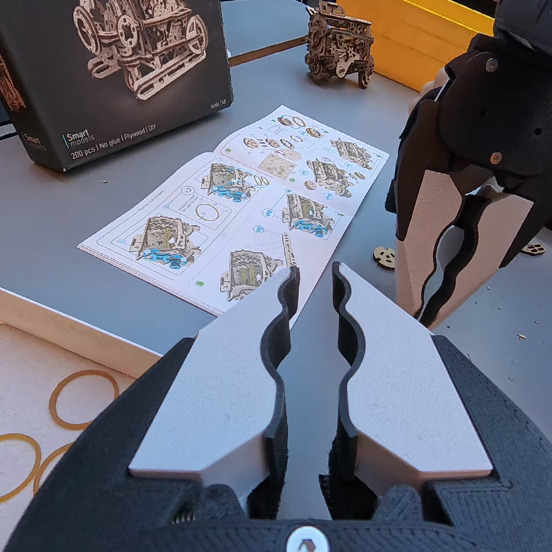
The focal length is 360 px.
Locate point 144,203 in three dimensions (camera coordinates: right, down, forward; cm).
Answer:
(-9.4, -5.1, 28.1)

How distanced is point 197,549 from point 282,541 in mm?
12

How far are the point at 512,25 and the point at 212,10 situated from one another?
0.272 metres

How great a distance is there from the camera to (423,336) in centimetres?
9.0

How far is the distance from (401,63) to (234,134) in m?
0.390

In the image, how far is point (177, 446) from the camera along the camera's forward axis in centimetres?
6.9

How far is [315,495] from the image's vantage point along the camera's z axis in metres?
0.161

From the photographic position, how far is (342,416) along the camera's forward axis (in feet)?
0.235

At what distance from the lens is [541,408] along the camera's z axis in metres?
0.213

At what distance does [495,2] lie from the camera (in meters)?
1.417

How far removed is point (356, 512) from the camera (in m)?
0.158

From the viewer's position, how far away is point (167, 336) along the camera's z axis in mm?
208

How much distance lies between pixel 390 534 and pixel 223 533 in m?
0.024

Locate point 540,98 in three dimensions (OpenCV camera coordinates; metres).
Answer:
(0.131, -0.087, 0.170)

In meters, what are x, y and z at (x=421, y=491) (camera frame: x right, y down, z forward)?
(0.026, 0.038, 0.058)

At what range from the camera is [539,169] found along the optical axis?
17.8 centimetres

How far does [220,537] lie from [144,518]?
0.015 meters
